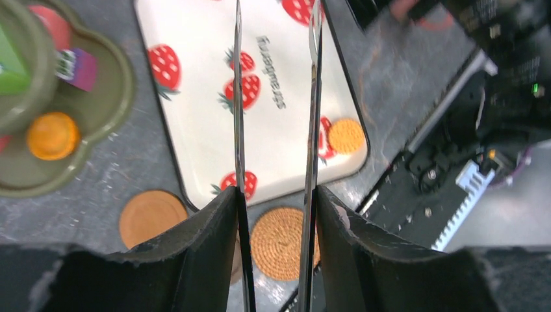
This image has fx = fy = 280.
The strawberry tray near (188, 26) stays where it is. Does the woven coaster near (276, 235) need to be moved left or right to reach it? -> Left
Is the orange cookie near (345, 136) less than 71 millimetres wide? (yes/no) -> Yes
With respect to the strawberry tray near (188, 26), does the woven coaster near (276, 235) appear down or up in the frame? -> Down
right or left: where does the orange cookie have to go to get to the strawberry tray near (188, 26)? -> Left
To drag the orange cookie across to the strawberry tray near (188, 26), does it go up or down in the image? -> Up
